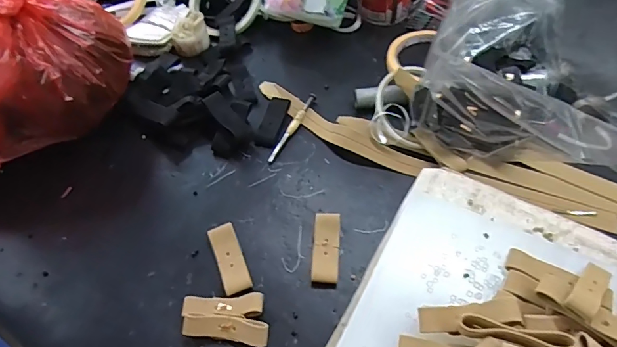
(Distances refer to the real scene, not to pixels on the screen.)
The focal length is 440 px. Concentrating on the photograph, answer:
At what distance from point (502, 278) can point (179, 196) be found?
27.4 centimetres

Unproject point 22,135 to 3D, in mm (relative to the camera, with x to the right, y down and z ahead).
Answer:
(-272, -36, 415)

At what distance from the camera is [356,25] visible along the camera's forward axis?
0.538 metres

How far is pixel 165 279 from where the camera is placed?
35.4 cm

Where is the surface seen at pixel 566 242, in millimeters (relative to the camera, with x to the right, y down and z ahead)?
(192, 51, 329)

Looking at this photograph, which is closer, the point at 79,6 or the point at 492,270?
the point at 492,270

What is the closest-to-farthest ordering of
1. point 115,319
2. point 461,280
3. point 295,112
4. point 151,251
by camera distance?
point 461,280 < point 115,319 < point 151,251 < point 295,112

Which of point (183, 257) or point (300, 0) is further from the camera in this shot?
point (300, 0)

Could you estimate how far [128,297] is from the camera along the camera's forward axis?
0.346 metres

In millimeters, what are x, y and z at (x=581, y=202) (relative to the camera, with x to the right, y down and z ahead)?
(234, 24, 381)

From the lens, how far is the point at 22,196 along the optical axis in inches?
16.02

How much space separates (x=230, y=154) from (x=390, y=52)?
0.218 m

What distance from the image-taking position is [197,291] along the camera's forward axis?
34.9 centimetres

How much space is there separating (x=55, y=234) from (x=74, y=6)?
201 mm

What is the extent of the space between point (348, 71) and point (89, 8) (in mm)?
271

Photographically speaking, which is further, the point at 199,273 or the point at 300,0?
the point at 300,0

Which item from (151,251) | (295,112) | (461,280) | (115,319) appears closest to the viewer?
(461,280)

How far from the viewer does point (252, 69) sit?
50.7 cm

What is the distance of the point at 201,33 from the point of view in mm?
512

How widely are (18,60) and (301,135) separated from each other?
24.9cm

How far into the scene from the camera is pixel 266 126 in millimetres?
443

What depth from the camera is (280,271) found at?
356 mm

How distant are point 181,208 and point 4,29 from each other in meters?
0.204
